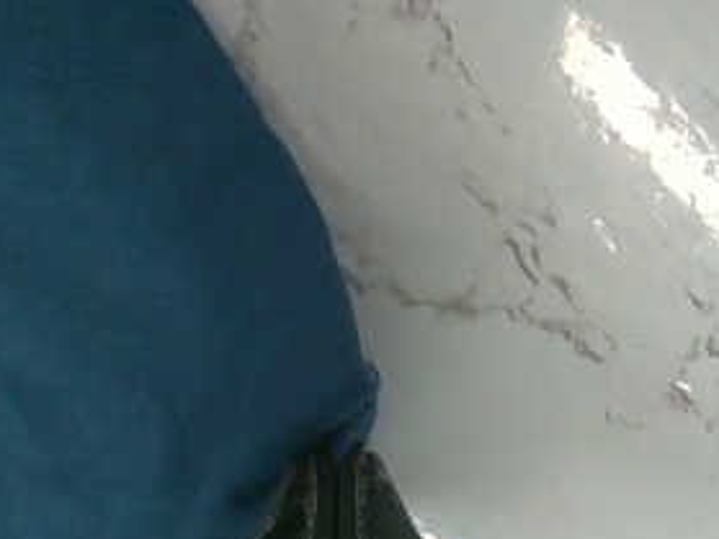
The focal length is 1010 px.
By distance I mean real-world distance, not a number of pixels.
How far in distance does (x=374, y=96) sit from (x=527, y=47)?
0.021m

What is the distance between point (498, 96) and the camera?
5.34 inches

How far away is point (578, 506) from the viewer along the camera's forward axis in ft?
0.491

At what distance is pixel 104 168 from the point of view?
0.472 feet

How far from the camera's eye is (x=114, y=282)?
0.149 metres

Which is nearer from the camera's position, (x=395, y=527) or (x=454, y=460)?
(x=395, y=527)

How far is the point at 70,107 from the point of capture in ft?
0.465

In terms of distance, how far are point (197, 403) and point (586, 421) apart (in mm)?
58

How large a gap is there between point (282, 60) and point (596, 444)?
0.071 m

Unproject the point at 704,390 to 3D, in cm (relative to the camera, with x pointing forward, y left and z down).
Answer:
(14.4, -4.9, 1.7)

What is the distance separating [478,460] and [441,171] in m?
0.043

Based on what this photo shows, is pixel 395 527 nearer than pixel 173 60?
Yes

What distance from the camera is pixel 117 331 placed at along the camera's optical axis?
0.495ft

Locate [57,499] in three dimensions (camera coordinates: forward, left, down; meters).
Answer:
(0.159, 0.048, 0.037)

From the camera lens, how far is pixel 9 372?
0.154m

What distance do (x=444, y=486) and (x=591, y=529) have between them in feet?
0.077

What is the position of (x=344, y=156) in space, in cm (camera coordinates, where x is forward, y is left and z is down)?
(13.9, 0.2, -1.5)

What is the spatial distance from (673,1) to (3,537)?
5.08 inches

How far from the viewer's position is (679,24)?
0.131m

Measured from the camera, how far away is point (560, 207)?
0.139 metres
